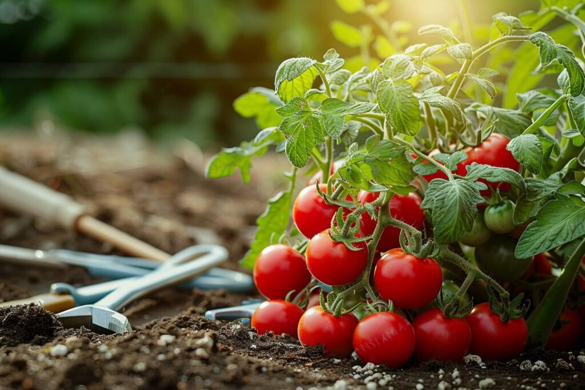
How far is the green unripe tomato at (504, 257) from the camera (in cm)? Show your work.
Opposite edges: (487, 241), (521, 277)
Real span ≈ 3.0 cm
Span in pixels = √((521 - 487)² + (277 - 241)²) = 50 px
Focal length ≈ 1390 px
Distance = focal length · real span / span in pixels = 1390 · 3.0 / 50 = 83.4 cm
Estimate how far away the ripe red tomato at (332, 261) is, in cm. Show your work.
Opposite edges: (305, 258), (367, 258)
Real span ≈ 3.6 cm
Span in pixels = 367 - 305 = 62 px
Distance = focal length · real span / span in pixels = 1390 · 3.6 / 62 = 80.7 cm
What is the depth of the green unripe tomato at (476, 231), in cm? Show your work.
Opposite edges: (482, 213), (461, 243)
Real span ≈ 2.1 cm
Span in pixels = √((482 - 461)² + (243 - 213)²) = 37 px
Distance = focal length · real span / span in pixels = 1390 · 2.1 / 37 = 78.9 cm
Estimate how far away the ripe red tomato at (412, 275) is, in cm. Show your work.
Opposite edges: (373, 279), (443, 279)
Real span ≈ 4.0 cm
Span in pixels = 443 - 373 = 70 px
Distance = focal length · real span / span in pixels = 1390 · 4.0 / 70 = 79.4 cm
